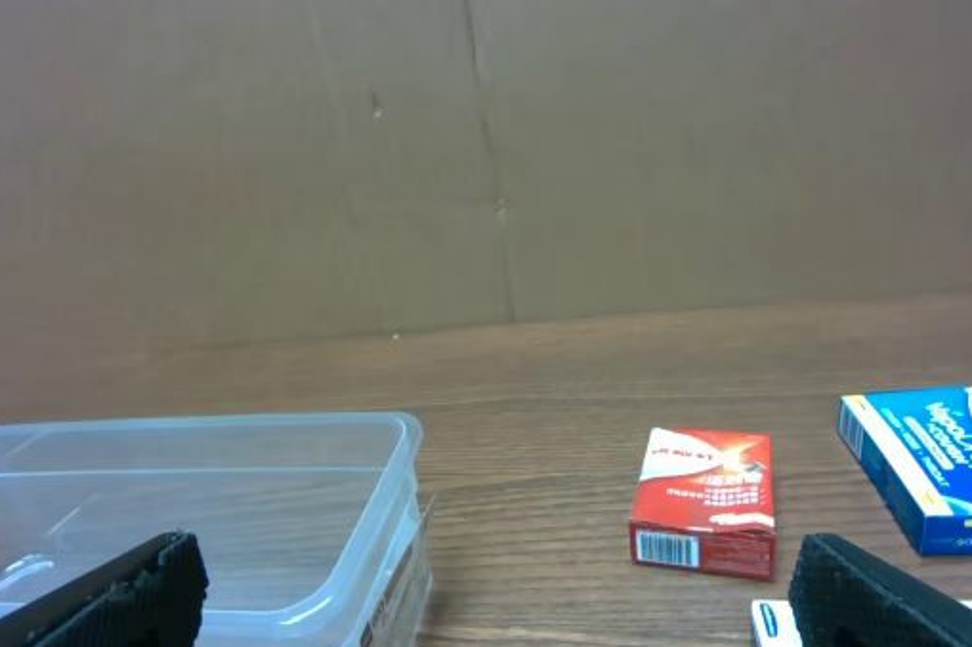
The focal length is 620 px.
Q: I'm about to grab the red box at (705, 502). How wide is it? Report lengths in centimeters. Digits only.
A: 6.7
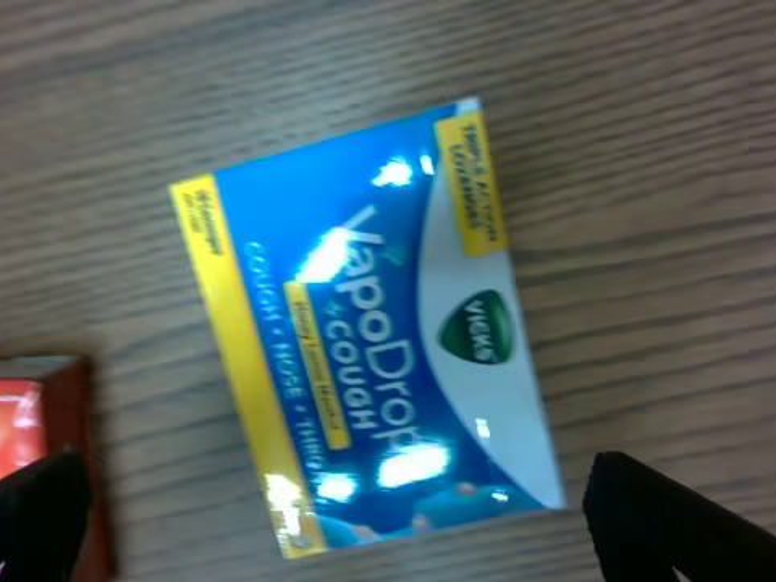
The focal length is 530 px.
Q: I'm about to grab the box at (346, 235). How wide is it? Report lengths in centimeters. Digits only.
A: 7.8
